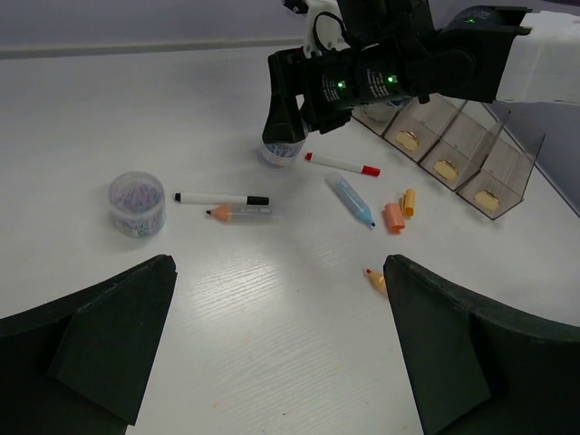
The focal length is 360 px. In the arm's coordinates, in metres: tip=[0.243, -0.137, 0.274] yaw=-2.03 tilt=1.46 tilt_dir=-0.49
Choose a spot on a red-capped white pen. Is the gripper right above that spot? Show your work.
Red-capped white pen: pixel (313, 158)
Where the gripper would land: (222, 371)
Gap right in the picture ≈ 0.106 m
Gap up in the picture ≈ 0.313 m
Picture right, in the arm's axes = (cos(yaw), sin(yaw)) = (cos(-2.03), sin(-2.03)) = (-0.443, -0.896)
Picture up, in the arm's axes = (-sin(yaw), cos(yaw)) = (0.896, -0.443)
Move = gap right × picture right + gap up × picture up = 0.106 × (-0.443, -0.896) + 0.313 × (0.896, -0.443) = (0.233, -0.234) m
Goal = tip + move = (0.243, -0.137) + (0.233, -0.234) = (0.476, -0.371) m
Distance to move = √(0.233² + (-0.234)²) = 0.330 m
Lined up (within 0.02 m)? 0.330 ≥ 0.02, so no
